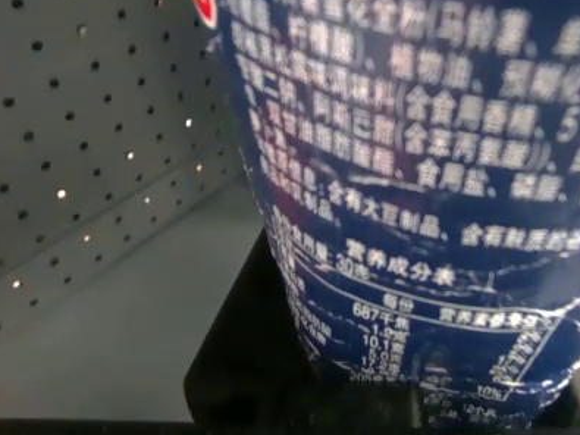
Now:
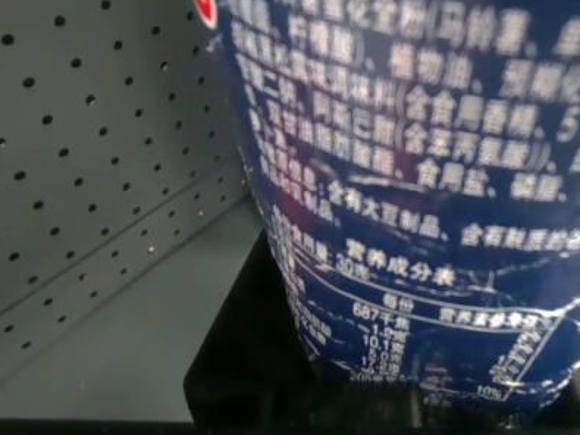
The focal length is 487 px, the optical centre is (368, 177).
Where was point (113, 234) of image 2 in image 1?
[85, 220]
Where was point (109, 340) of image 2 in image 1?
[83, 325]
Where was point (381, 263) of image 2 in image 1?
on the gripper
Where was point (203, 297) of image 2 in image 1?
[180, 282]
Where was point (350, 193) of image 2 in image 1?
on the gripper
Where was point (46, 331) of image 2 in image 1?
[18, 313]
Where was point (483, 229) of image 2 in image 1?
on the gripper
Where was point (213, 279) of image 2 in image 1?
[191, 265]
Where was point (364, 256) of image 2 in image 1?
on the gripper
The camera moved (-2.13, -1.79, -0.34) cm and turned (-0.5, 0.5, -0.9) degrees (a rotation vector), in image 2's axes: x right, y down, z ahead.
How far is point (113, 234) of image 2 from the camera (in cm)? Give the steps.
Same point in image 1: (85, 220)
Lens distortion: small
Without the rotation = (85, 220) rotated by (0.5, -0.5, 0.9) degrees = (79, 211)
Disparity in x = 79 - 113 = -34 px
Pixels from centre = 79 - 368 = -289 px
Depth = (focal length × move right - pixels from centre × move ahead) / disparity = (487 × (-2.13) - (-289) × (-0.34)) / (-34) = (-1037.31 - 98.26) / (-34) = -1135.57 / (-34) = 33.4 cm
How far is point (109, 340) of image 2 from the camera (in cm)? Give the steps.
Same point in image 1: (83, 325)
Lens distortion: small
Without the rotation = (83, 325) rotated by (0.5, -0.5, 0.9) degrees = (76, 317)
Disparity in x = 76 - 109 = -33 px
Pixels from centre = 76 - 368 = -292 px
Depth = (focal length × move right - pixels from centre × move ahead) / disparity = (487 × (-2.13) - (-292) × (-0.34)) / (-33) = (-1037.31 - 99.28) / (-33) = -1136.59 / (-33) = 34.4 cm
